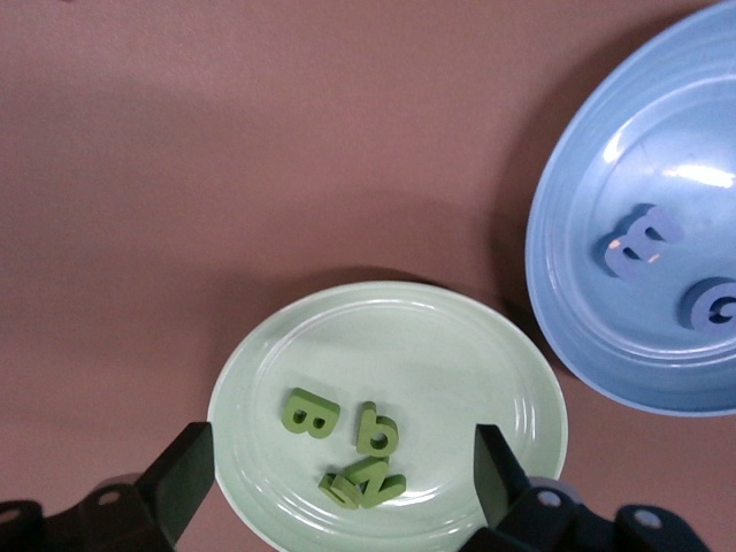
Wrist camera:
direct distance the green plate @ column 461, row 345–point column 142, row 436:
20.7 centimetres
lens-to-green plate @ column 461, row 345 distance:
24.9 centimetres
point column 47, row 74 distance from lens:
21.4 centimetres
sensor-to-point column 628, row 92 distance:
19.5 centimetres
